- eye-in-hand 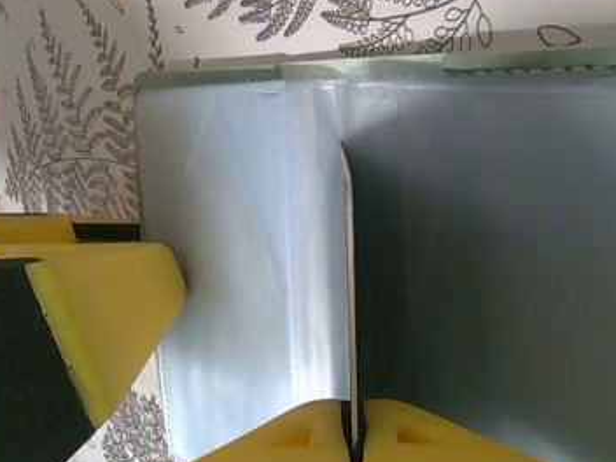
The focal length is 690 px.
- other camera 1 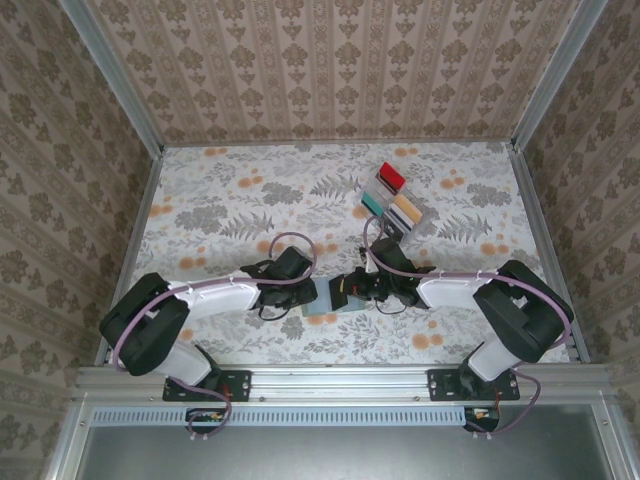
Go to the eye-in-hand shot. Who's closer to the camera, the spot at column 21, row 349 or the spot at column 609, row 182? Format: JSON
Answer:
{"value": "spot at column 609, row 182"}
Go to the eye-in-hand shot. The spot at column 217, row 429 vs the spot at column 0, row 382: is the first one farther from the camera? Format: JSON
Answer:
{"value": true}
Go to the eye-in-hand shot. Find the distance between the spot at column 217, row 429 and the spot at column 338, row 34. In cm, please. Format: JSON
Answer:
{"value_cm": 9.9}
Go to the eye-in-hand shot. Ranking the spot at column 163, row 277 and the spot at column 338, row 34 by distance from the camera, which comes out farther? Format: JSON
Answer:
{"value": "spot at column 163, row 277"}
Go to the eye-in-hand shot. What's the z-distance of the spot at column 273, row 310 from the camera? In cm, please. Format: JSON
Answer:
{"value_cm": 14.6}
